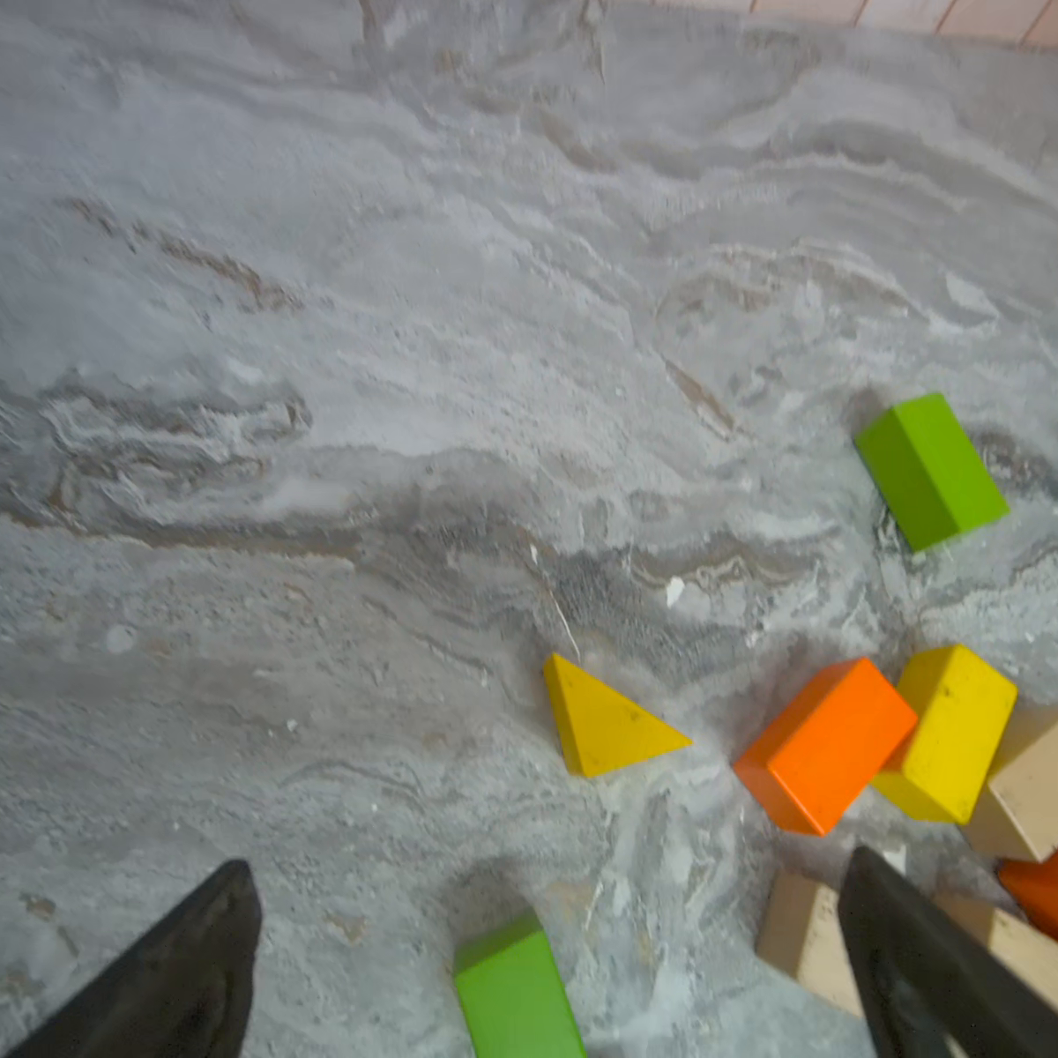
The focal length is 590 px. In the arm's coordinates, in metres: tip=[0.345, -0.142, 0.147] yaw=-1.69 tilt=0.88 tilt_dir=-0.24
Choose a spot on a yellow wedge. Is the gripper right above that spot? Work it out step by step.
Yellow wedge: at (600, 723)
Going straight down, the gripper lands at: (498, 842)
Offset right in the image ≈ 0.032 m
Offset up in the image ≈ 0.034 m
Image right, in the arm's axes = (cos(yaw), sin(yaw)) = (cos(-1.69), sin(-1.69)) = (-0.119, -0.993)
Image up, in the arm's axes = (-sin(yaw), cos(yaw)) = (0.993, -0.119)
Move = offset right × image right + offset up × image up = 0.032 × (-0.119, -0.993) + 0.034 × (0.993, -0.119) = (0.030, -0.036) m
Target = tip + move = (0.345, -0.142) + (0.030, -0.036) = (0.375, -0.178) m
Length of the move = √(0.030² + (-0.036)²) = 0.047 m
Lined up (within 0.02 m)? 0.047 ≥ 0.02, so no
